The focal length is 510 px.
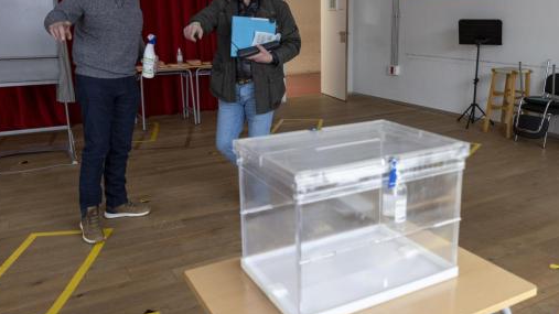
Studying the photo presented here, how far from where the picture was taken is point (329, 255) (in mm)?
1100

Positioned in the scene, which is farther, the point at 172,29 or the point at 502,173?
the point at 172,29

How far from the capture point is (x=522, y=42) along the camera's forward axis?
5617mm

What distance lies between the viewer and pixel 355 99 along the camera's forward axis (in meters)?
7.96

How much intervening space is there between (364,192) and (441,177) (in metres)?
0.21

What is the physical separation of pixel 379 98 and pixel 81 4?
5.90 metres

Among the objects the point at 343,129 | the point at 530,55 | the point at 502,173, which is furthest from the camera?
the point at 530,55

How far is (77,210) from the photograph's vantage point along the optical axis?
3.54 m

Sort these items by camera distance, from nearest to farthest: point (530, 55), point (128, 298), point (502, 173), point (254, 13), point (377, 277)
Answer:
point (377, 277) → point (128, 298) → point (254, 13) → point (502, 173) → point (530, 55)

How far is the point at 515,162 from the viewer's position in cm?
453

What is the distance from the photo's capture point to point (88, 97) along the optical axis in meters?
2.73

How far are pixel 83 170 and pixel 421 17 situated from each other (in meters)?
5.37

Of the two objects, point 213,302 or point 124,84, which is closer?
point 213,302

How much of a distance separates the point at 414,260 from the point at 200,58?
6232 mm

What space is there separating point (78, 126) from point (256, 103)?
13.5 feet

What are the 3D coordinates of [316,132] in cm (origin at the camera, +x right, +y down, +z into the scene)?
(10, -6, 133)

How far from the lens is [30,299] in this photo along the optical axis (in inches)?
95.7

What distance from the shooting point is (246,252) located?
126 centimetres

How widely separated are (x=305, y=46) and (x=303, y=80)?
1633 mm

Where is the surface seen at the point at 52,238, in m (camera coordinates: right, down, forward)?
(-1.38, 0.50, 3.11)

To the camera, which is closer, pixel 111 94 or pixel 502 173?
pixel 111 94

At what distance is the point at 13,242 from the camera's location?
120 inches

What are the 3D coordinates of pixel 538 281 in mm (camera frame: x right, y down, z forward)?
(1283, 617, 2517)
